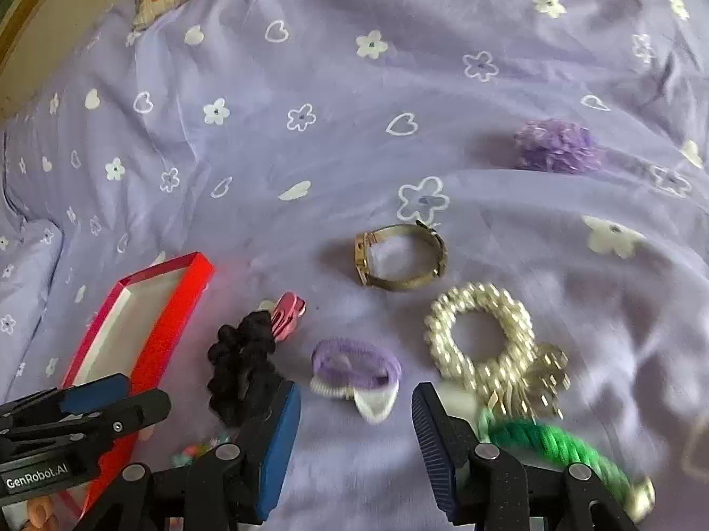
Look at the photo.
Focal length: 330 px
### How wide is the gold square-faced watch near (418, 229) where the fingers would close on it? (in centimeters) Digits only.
5.9

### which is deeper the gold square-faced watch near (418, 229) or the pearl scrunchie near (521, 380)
gold square-faced watch

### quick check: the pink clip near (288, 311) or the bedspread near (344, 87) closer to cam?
pink clip

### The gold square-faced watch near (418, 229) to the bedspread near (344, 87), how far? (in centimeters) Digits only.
27.5

